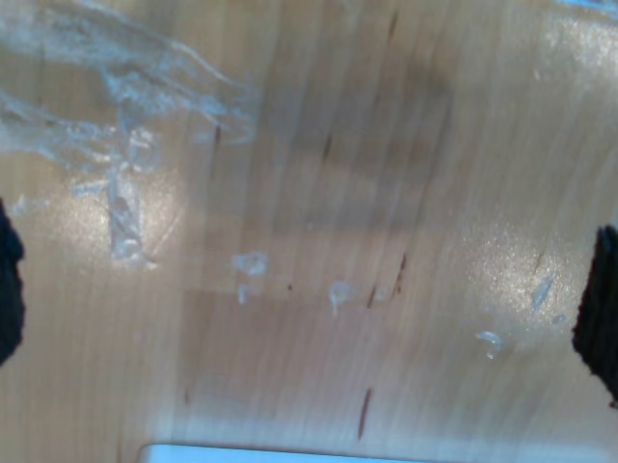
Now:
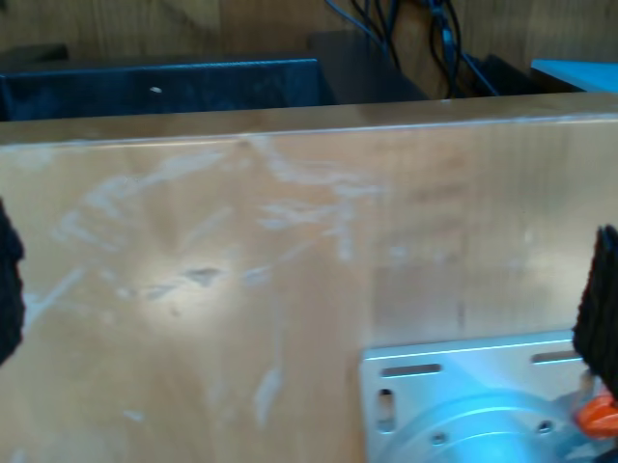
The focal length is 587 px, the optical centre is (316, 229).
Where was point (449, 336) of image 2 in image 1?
[333, 447]
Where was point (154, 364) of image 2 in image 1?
out of view
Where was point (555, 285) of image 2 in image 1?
[564, 392]
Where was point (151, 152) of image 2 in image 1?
out of view
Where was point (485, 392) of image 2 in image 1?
out of view
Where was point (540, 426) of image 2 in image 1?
out of view
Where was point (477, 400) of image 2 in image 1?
out of view
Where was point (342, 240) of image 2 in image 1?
[122, 214]
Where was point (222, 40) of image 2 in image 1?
out of view
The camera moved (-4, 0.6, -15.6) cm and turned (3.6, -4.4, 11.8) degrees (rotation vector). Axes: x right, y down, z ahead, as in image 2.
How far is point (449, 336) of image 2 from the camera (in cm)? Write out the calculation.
In image 1: (333, 447)
Lens distortion: small
Without the rotation = (333, 447) rotated by (-3.6, 4.4, -11.8) degrees = (429, 479)
Parallax in y = 479 - 336 = 143 px
Pixels from centre = 479 - 229 = 250 px
Depth = (focal length · move down - pixels from centre · move ahead) / parallax = (587 · 0.6 - 250 · (-15.6)) / 143 = (352.2 - (-3900)) / 143 = 4252.2 / 143 = 29.7 cm
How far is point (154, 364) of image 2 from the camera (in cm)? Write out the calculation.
In image 1: out of view, so can't triangulate
Depth ≈ 29.5 cm
